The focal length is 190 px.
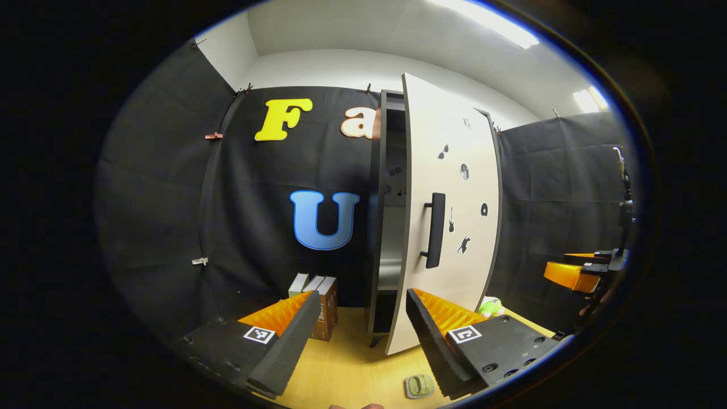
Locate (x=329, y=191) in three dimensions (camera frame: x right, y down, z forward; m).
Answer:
(-0.157, -0.084, 0.851)

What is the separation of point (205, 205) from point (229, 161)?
27.9 centimetres

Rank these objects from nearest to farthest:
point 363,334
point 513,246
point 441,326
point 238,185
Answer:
1. point 441,326
2. point 363,334
3. point 238,185
4. point 513,246

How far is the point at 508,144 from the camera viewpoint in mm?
1084

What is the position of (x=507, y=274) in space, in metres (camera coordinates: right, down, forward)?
(1.194, 0.629, 1.039)

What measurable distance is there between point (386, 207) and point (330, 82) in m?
0.941

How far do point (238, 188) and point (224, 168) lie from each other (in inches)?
6.35

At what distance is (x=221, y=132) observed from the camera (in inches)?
27.54

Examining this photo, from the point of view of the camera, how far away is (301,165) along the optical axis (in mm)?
826

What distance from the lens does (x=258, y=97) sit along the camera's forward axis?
0.759 meters

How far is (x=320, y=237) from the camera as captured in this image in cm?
84.0

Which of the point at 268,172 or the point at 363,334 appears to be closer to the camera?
the point at 363,334

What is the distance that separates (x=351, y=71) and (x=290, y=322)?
4.597 ft

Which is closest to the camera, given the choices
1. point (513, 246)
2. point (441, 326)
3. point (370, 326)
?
point (441, 326)

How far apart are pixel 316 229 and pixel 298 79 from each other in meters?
1.058

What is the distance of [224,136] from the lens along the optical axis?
71.5cm

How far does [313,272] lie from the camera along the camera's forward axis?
0.828 meters

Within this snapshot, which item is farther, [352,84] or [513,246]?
[513,246]

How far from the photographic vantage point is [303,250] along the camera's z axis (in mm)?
822

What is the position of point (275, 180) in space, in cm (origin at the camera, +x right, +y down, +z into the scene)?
(-41.5, -14.3, 79.6)

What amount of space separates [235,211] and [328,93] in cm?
89.7

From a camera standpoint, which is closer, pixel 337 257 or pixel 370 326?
pixel 370 326

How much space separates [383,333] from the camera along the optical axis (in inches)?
17.60
